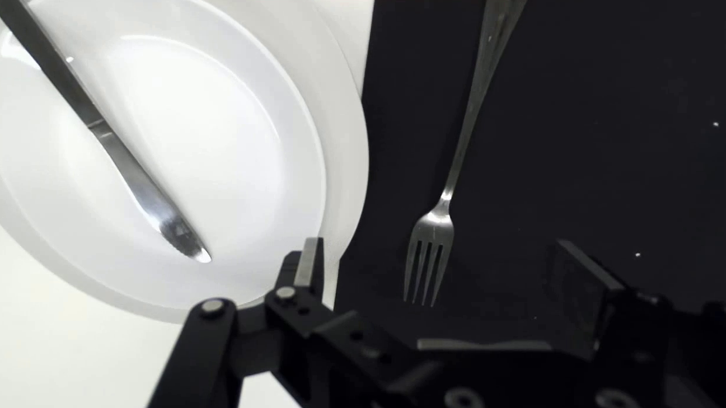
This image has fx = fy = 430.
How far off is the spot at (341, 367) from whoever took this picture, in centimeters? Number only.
9.0
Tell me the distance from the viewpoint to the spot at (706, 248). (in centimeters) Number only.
25.6
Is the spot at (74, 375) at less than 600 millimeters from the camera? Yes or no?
Yes
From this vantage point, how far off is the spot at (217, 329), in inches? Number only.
3.9
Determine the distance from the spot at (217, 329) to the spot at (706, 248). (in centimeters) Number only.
28.5
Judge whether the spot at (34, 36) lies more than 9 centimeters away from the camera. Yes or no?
Yes
